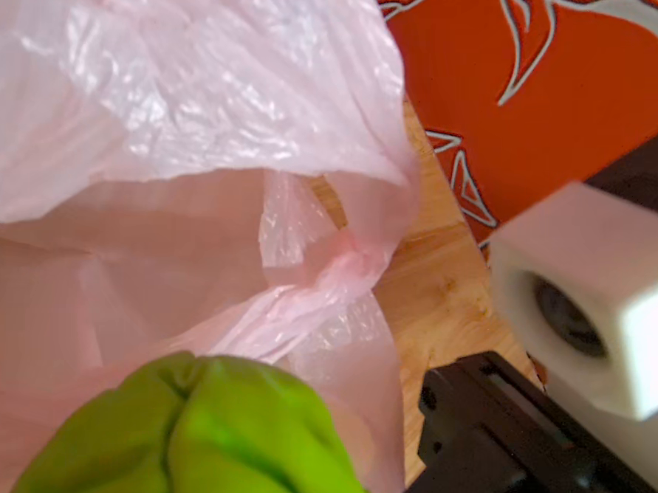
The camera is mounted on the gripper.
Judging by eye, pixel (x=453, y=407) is 16.7 centimetres from the camera.
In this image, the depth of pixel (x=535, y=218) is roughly 11.3 centimetres.
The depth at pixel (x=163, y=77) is 12.2 centimetres.
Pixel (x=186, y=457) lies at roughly 6.8 centimetres from the camera.
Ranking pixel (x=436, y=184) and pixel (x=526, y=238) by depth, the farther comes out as pixel (x=436, y=184).
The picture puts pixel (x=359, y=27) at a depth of 16.1 centimetres.
